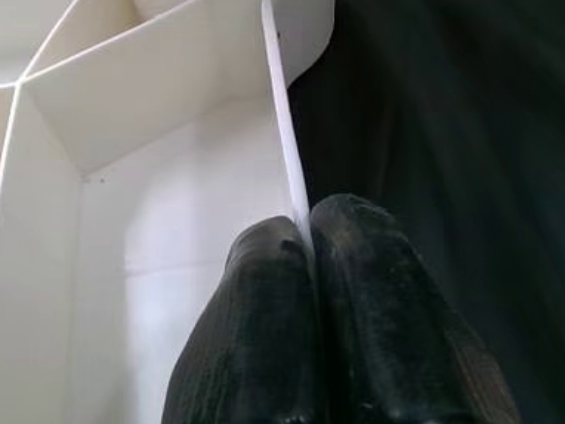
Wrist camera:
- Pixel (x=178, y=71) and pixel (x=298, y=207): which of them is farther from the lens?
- pixel (x=178, y=71)
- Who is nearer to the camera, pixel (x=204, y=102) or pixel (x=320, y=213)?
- pixel (x=320, y=213)
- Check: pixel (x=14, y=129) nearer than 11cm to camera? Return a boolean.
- false
